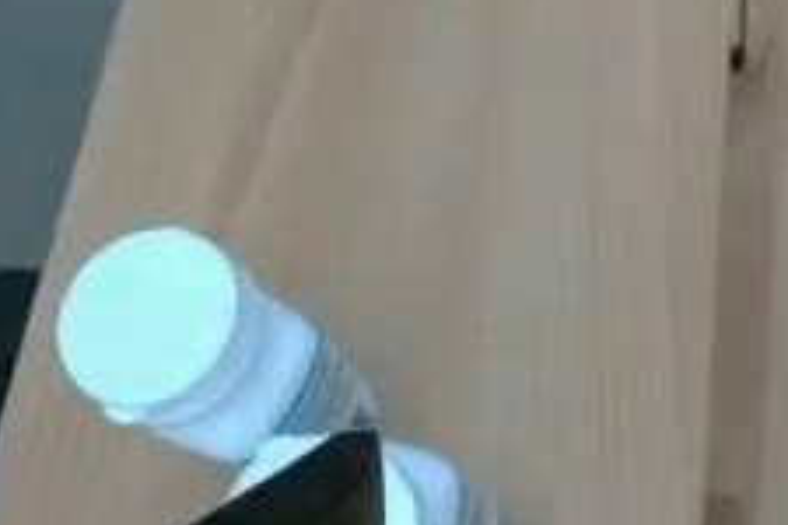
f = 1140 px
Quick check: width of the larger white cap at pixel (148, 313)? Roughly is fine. From the image, the width of the larger white cap at pixel (148, 313) is estimated at 0.04 m.
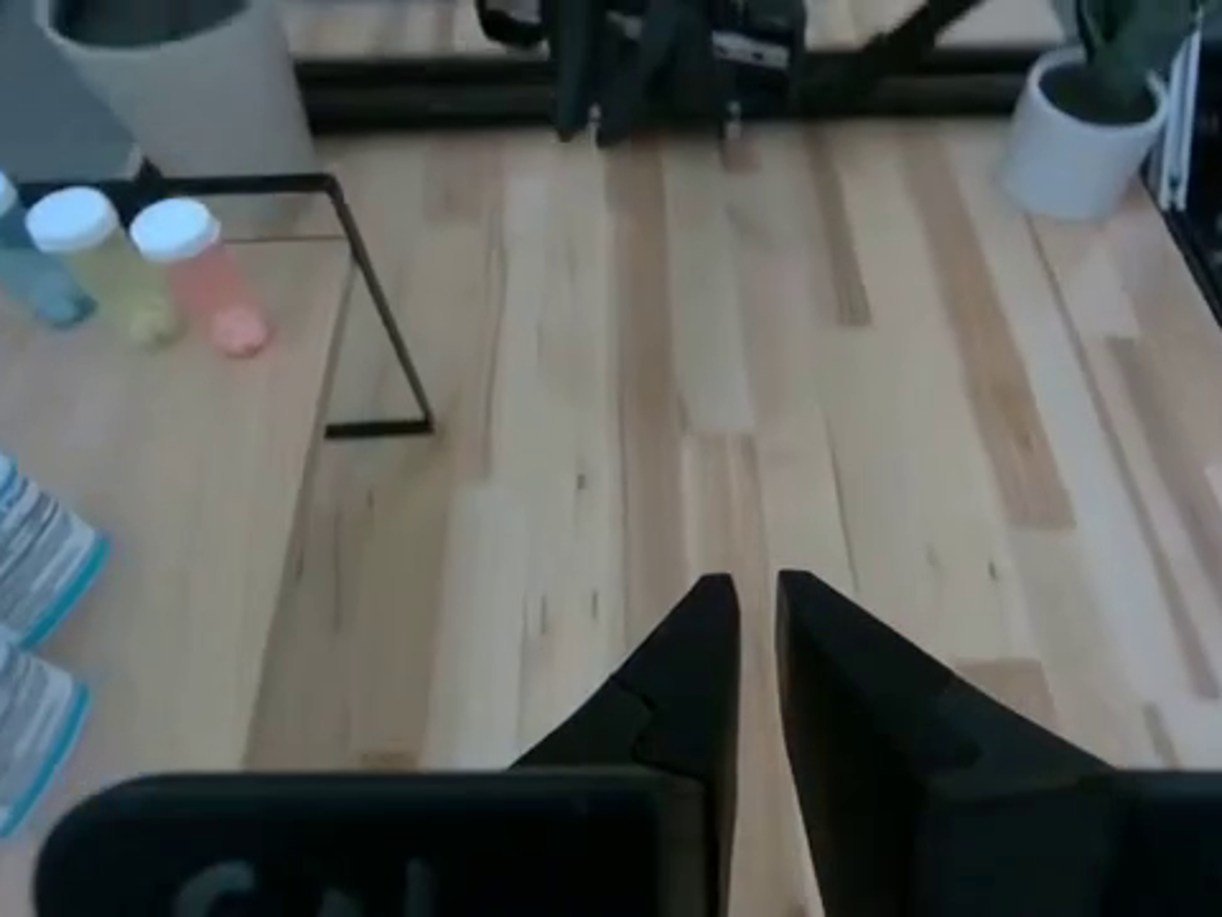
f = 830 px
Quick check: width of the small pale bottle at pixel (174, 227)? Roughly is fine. From the image, the width of the small pale bottle at pixel (174, 227) is estimated at 0.03 m.
